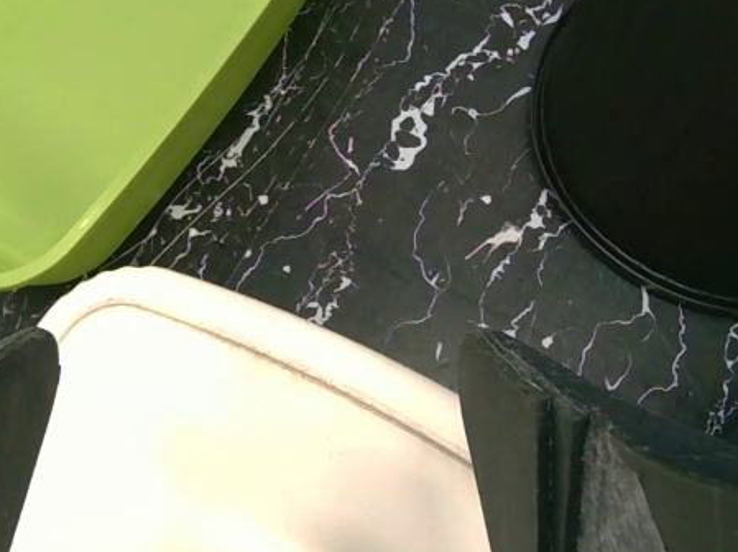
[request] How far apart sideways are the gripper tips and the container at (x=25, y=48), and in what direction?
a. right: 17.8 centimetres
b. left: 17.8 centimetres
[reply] b. left: 17.8 centimetres
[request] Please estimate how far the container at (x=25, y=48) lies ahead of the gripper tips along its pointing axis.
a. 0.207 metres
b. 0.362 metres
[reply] b. 0.362 metres
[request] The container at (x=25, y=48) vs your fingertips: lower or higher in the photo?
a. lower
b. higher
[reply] b. higher
